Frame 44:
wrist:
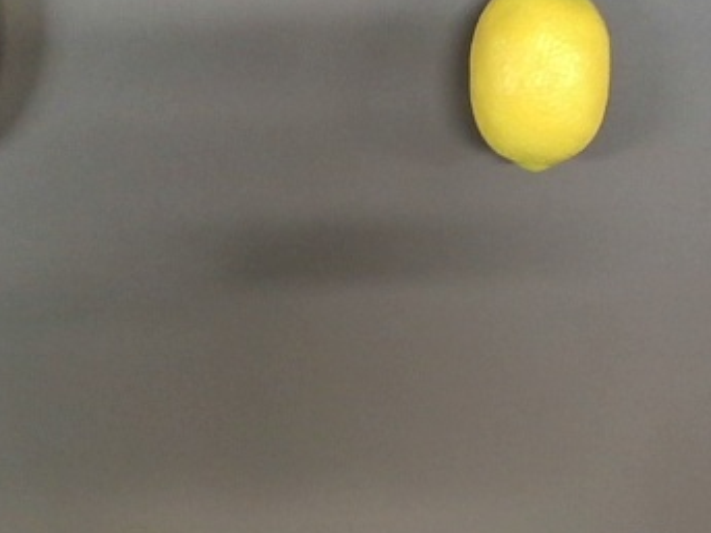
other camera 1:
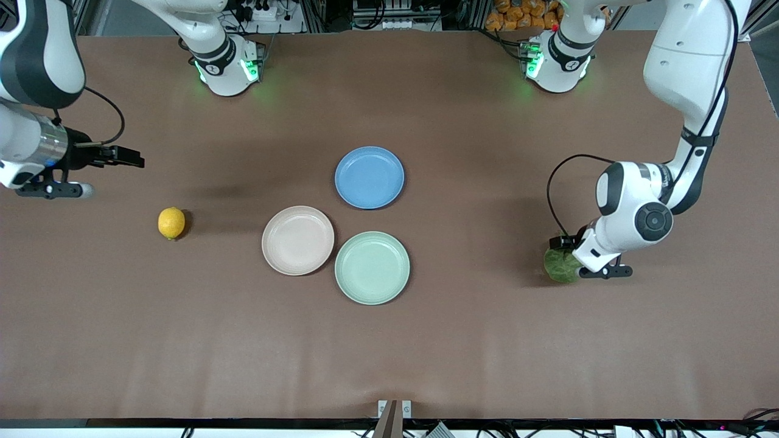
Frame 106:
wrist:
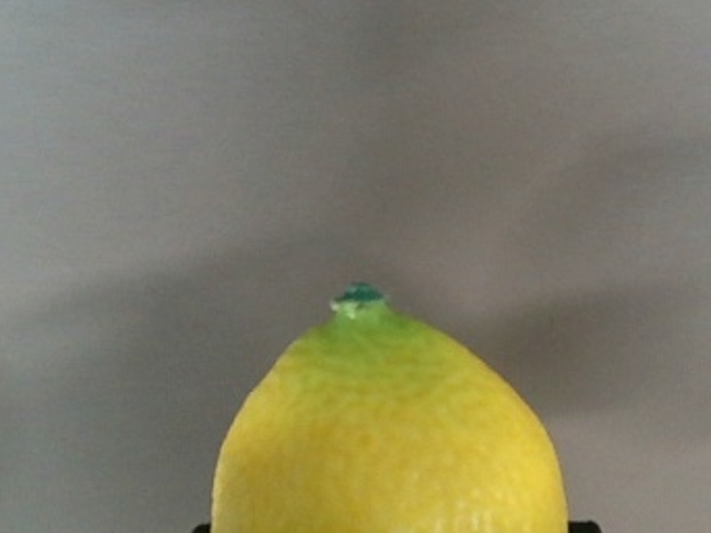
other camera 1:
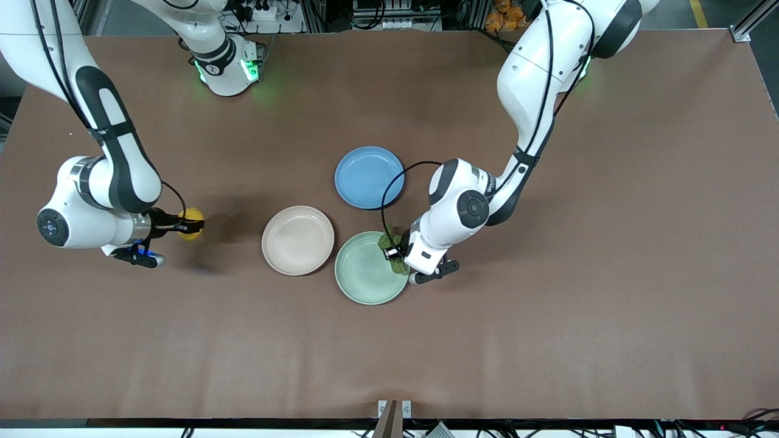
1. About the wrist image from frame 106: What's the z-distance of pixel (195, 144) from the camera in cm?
The camera's distance to pixel (195, 144) comes out to 19.9 cm.
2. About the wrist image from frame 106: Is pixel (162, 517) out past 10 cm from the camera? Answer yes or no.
Yes.
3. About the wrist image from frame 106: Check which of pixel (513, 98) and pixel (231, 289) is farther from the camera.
In terms of distance to the camera, between pixel (513, 98) and pixel (231, 289) the larger belongs to pixel (231, 289).
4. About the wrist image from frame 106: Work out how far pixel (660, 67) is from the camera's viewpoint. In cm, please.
The z-distance from the camera to pixel (660, 67) is 16.8 cm.
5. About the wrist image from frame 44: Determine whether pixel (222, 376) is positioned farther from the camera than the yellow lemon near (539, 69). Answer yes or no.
Yes.
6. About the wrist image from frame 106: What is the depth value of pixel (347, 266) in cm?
The z-distance from the camera to pixel (347, 266) is 20.9 cm.
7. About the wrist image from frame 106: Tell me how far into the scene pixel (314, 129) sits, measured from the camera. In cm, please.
In camera coordinates, pixel (314, 129) has a depth of 19.1 cm.
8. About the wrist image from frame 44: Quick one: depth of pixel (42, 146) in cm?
Pixel (42, 146) has a depth from the camera of 45.0 cm.
